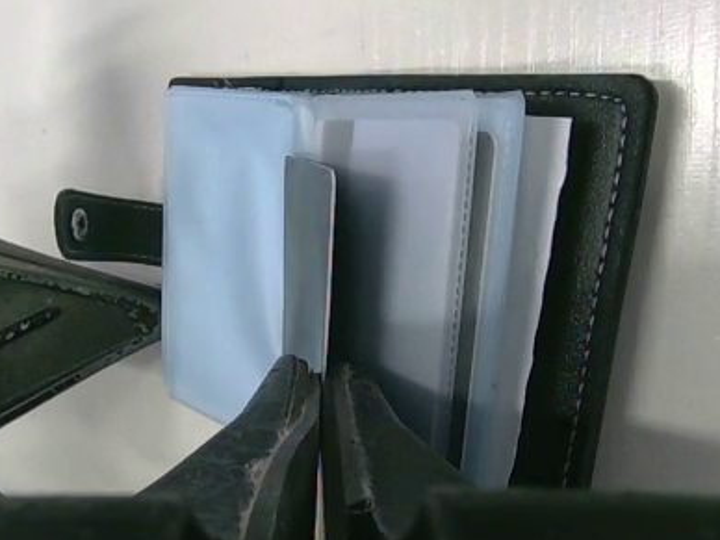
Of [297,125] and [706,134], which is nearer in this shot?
[706,134]

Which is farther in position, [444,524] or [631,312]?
[631,312]

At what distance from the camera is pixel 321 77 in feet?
0.614

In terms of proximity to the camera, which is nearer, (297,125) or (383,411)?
(383,411)

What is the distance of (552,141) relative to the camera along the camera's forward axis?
0.128 m

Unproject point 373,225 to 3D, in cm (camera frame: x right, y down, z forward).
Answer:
(0.3, -0.8, 14.7)

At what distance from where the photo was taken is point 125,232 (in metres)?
0.216

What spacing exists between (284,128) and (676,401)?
0.098m

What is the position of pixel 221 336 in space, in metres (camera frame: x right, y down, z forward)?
(-0.036, 0.018, 0.187)

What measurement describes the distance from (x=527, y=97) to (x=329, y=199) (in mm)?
42

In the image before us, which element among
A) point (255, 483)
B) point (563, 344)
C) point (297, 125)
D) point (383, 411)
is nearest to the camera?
point (255, 483)

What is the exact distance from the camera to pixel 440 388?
13.7cm

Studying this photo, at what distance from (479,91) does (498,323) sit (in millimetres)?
48

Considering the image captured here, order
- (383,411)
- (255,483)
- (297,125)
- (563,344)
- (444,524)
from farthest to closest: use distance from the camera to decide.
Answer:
(297,125)
(563,344)
(383,411)
(255,483)
(444,524)

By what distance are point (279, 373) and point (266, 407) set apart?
0.79 inches

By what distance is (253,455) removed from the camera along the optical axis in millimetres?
92

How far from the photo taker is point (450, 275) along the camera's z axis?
136mm

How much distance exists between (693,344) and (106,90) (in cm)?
23.4

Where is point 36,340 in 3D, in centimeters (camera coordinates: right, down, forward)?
(-9.7, 2.2, 21.4)

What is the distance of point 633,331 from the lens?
0.451ft

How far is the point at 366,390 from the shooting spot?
0.400 feet

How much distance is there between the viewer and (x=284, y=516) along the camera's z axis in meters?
0.071

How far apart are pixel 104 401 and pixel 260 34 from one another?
0.572 ft
